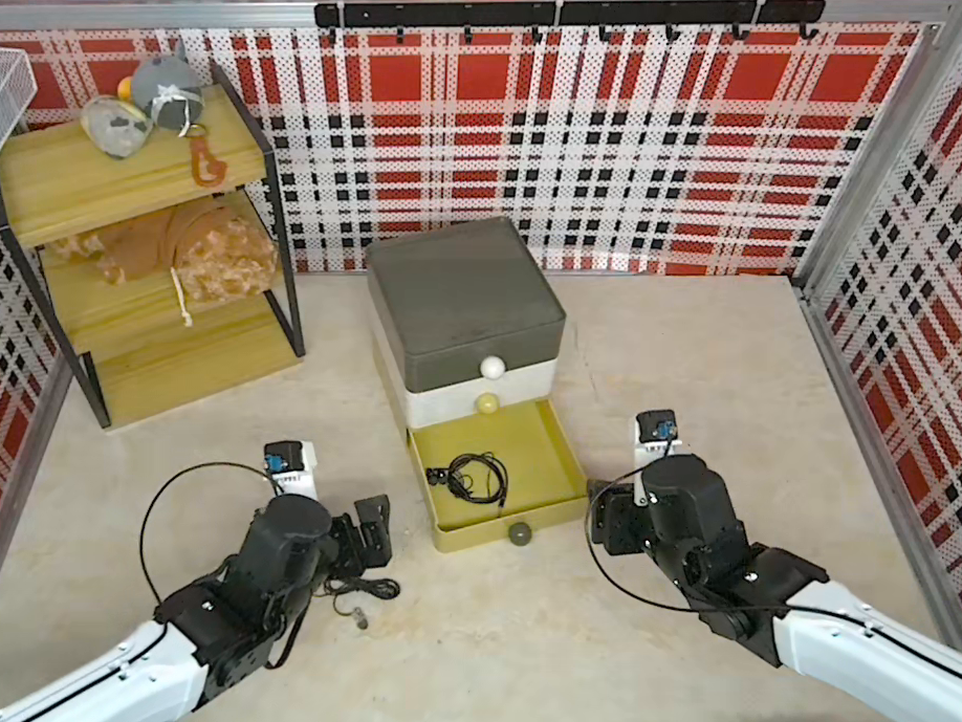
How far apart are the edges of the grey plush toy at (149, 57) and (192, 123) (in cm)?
9.0
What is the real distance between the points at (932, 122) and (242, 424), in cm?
100.3
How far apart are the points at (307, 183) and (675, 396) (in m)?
0.622
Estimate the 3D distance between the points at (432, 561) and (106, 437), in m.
0.482
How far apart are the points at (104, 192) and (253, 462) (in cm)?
36.4
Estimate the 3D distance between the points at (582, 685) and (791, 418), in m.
0.499
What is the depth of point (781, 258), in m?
1.246
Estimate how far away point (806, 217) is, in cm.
119.2
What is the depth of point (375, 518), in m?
0.757
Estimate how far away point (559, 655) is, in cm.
86.9
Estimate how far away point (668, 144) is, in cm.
110.1
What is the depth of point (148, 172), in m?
0.874
